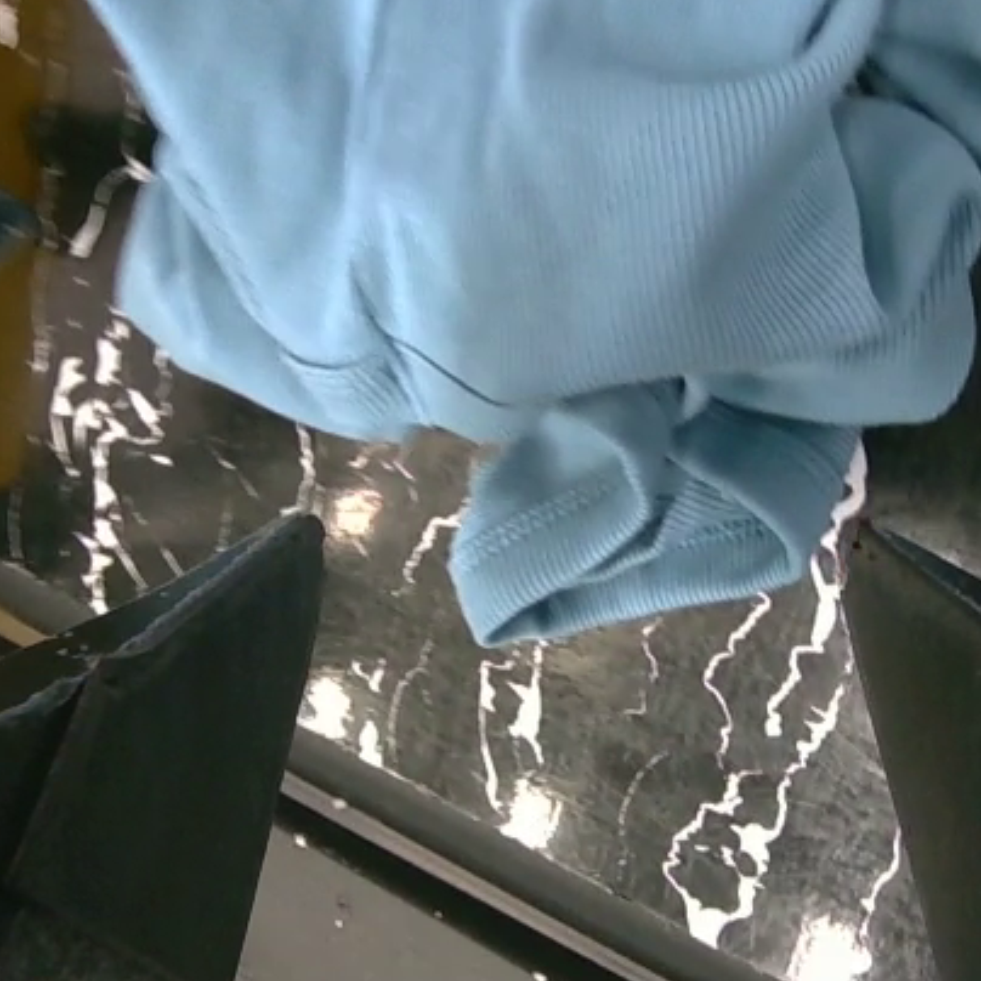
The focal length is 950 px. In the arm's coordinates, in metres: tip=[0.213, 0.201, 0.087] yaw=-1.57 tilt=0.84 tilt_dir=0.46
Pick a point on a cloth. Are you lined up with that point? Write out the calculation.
Cloth: at (591, 151)
Where the gripper would land if lowered vertically: (687, 487)
Error right in the picture ~ 0.000 m
Error up in the picture ~ 0.061 m
Picture right, in the arm's axes = (cos(yaw), sin(yaw)) = (cos(-1.57), sin(-1.57)) = (0.001, -1.000)
Picture up, in the arm's axes = (-sin(yaw), cos(yaw)) = (1.000, 0.001)
Move = error right * picture right + error up * picture up = 0.000 * (0.001, -1.000) + 0.061 * (1.000, 0.001) = (0.061, 0.000) m
New position = tip + move = (0.213, 0.201) + (0.061, 0.000) = (0.274, 0.201) m
Length of the move = sqrt(0.061**2 + 0.000**2) = 0.061 m
Lined up (within 0.02 m)? 0.061 >= 0.02, so no
